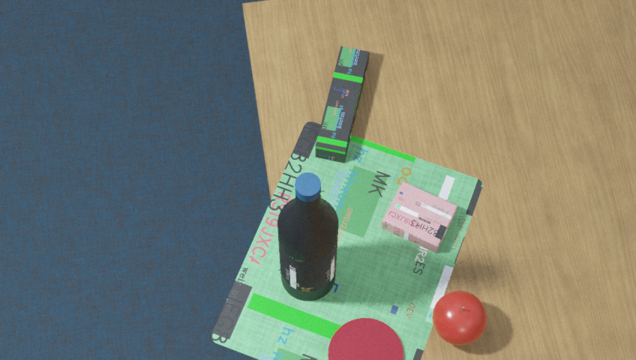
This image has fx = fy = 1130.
- depth to the spot at <608, 313>: 1.55 m
- the box @ <342, 105> range from camera: 1.64 m
- distance from the bottle @ <307, 241> to the box @ <342, 105>: 0.33 m
- the spot at <272, 232> to the spot at <370, 124> dist: 0.22 m
- 3D dist the spot at <408, 208> to the spot at <608, 313>: 0.31 m
- range to the bottle @ <307, 241>: 1.37 m
